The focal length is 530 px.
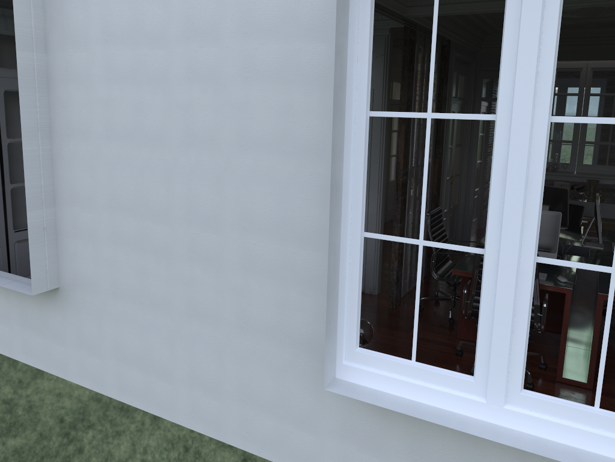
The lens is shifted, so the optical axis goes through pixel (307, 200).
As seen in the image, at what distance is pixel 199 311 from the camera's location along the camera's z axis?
3141mm

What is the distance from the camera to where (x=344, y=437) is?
2.77 metres

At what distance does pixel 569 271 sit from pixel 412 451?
7.89 ft

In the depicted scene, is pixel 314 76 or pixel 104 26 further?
pixel 104 26

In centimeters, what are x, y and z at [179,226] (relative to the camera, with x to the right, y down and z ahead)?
(-75, 15, 312)

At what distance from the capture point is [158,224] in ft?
10.5

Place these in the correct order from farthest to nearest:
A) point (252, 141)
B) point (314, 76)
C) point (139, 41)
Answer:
1. point (139, 41)
2. point (252, 141)
3. point (314, 76)

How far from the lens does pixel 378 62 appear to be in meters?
5.37

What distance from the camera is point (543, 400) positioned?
84.2 inches

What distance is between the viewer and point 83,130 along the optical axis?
3.41 metres

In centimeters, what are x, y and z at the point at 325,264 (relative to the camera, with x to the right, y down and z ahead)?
(9, 32, 268)

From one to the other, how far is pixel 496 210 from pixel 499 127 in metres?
0.33

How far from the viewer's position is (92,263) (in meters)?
3.55

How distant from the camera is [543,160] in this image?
6.63 ft

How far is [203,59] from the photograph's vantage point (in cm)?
287

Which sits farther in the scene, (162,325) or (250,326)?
(162,325)

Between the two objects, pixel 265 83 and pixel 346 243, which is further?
pixel 265 83

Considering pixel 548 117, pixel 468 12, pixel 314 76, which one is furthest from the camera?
pixel 468 12

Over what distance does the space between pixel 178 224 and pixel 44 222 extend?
112 centimetres

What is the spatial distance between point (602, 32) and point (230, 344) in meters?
6.06

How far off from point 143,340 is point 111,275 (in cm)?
47

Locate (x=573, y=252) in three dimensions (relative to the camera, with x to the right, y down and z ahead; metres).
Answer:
(2.58, 0.50, 5.15)

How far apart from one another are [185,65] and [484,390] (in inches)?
87.0
